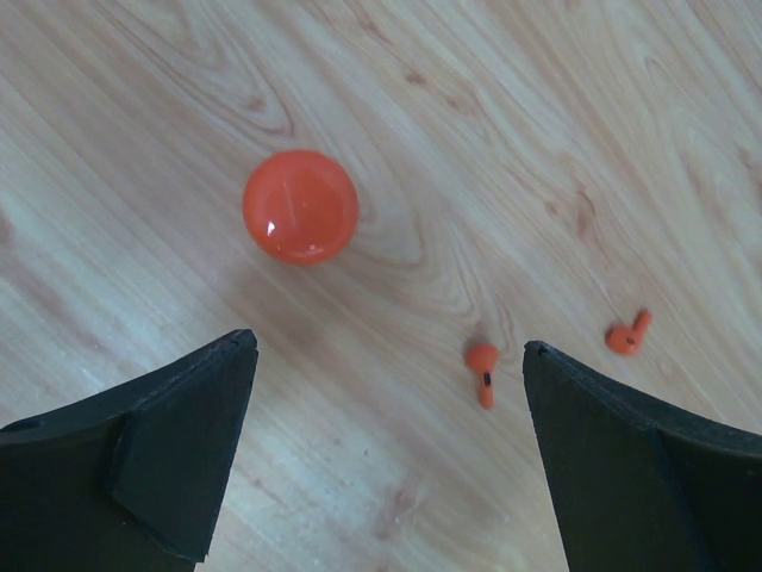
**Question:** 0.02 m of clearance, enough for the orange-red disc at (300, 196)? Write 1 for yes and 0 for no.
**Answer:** 0

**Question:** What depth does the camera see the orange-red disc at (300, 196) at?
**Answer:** 19.3 cm

